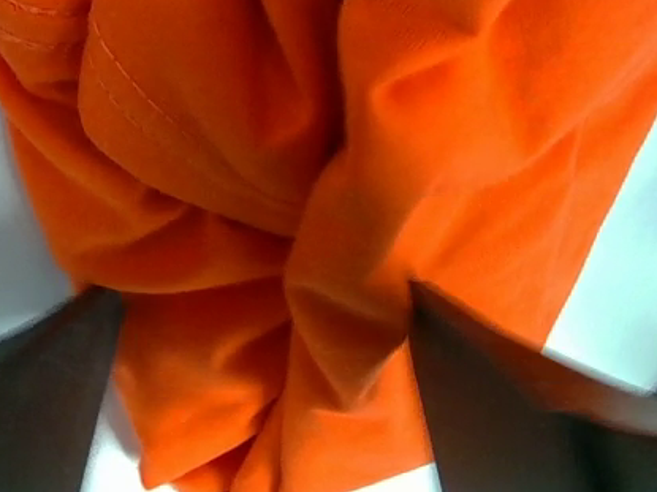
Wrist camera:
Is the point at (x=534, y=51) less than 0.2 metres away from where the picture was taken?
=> yes
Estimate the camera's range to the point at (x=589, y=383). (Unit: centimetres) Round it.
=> 9 centimetres
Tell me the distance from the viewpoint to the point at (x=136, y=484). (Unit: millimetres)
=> 190 millimetres
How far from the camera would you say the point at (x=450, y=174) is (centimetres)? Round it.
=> 12 centimetres
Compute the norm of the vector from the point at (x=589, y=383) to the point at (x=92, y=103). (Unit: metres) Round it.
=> 0.10 metres
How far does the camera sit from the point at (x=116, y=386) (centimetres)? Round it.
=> 17 centimetres
